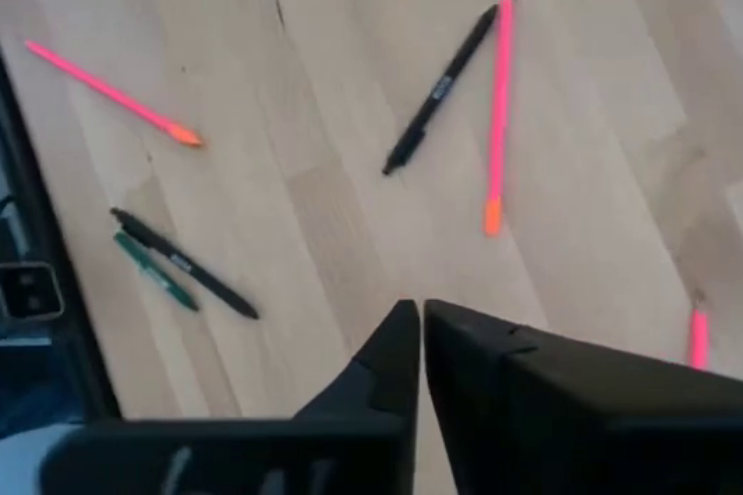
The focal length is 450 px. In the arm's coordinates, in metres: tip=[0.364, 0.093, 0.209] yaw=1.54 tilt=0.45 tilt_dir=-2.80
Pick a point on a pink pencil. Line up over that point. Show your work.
Pink pencil: at (495, 216)
Where the gripper would land: (454, 283)
Gap right in the image ≈ 0.030 m
Gap up in the image ≈ 0.048 m
Image right, in the arm's axes = (cos(yaw), sin(yaw)) = (cos(1.54), sin(1.54)) = (0.031, 1.000)
Image up, in the arm's axes = (-sin(yaw), cos(yaw)) = (-1.000, 0.031)
Move = gap right × image right + gap up × image up = 0.030 × (0.031, 1.000) + 0.048 × (-1.000, 0.031) = (-0.047, 0.031) m
New position = tip + move = (0.364, 0.093) + (-0.047, 0.031) = (0.317, 0.124) m
Distance to move = √((-0.047)² + 0.031²) = 0.056 m
Lined up before moving (within 0.02 m)? 0.056 ≥ 0.02, so no
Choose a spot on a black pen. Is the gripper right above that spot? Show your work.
Black pen: at (137, 229)
Where the gripper would land: (454, 283)
Gap right in the image ≈ -0.245 m
Gap up in the image ≈ 0.041 m
Image right, in the arm's axes = (cos(yaw), sin(yaw)) = (cos(1.54), sin(1.54)) = (0.031, 1.000)
Image up, in the arm's axes = (-sin(yaw), cos(yaw)) = (-1.000, 0.031)
Move = gap right × image right + gap up × image up = -0.245 × (0.031, 1.000) + 0.041 × (-1.000, 0.031) = (-0.049, -0.244) m
New position = tip + move = (0.364, 0.093) + (-0.049, -0.244) = (0.315, -0.151) m
Distance to move = √((-0.049)² + (-0.244)²) = 0.249 m
Lined up (within 0.02 m)? 0.249 ≥ 0.02, so no
